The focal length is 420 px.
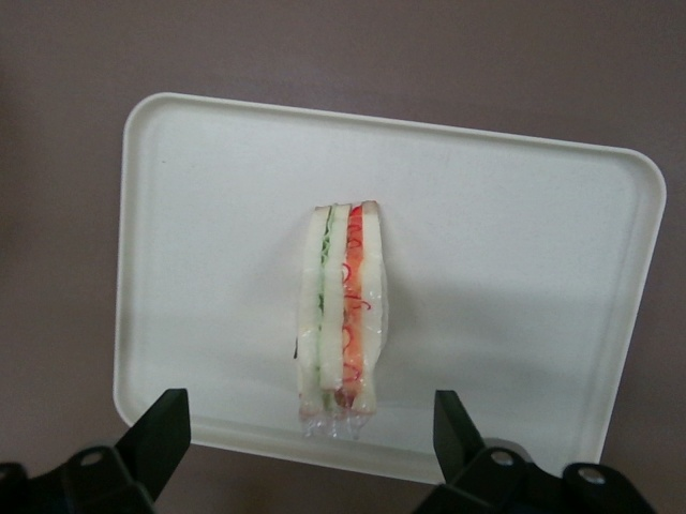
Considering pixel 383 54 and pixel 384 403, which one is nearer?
pixel 383 54

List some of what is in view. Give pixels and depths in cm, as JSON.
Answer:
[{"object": "tray", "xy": [515, 267], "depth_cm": 30.1}]

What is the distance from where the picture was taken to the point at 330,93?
0.963ft

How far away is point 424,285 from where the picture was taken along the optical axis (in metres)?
0.31

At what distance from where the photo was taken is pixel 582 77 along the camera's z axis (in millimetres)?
279

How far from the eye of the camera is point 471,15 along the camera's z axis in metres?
0.28

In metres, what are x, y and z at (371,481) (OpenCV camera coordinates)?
(0.021, 0.178, 0.336)

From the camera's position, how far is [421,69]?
0.29 m

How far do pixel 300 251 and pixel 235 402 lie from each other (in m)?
0.14

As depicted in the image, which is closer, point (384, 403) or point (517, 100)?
point (517, 100)

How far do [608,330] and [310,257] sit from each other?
22.4cm

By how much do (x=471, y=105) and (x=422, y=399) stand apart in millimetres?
220

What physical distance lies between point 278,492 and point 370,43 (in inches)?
14.01

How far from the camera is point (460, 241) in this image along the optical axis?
0.30 metres

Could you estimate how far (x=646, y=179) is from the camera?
0.28 m

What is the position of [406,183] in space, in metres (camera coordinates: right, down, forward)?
(0.044, -0.057, 0.298)

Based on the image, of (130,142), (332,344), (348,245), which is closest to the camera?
(332,344)

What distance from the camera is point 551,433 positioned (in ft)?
1.04
